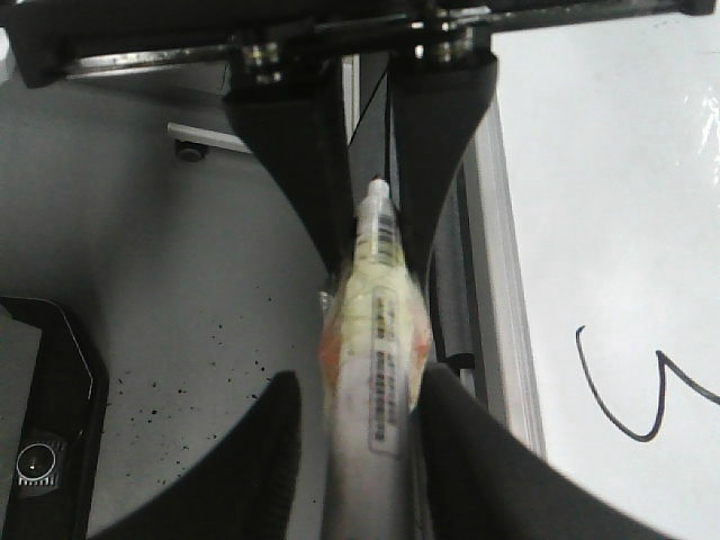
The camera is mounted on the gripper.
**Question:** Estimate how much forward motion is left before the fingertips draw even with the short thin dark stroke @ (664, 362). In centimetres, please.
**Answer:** 13.7 cm.

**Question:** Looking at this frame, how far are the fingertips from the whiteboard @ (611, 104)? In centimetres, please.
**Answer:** 28.9 cm.

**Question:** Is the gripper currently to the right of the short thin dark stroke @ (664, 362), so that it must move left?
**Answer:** No.

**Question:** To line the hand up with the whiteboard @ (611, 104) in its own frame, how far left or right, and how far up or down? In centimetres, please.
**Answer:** 15.1 cm to the right, then 4.1 cm up.

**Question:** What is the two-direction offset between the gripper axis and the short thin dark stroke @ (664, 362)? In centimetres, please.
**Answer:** 14.8 cm to the right, then 7.3 cm down.

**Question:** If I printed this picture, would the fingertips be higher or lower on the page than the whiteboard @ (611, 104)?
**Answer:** Lower.

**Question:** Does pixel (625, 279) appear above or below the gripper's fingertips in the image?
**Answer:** Above.

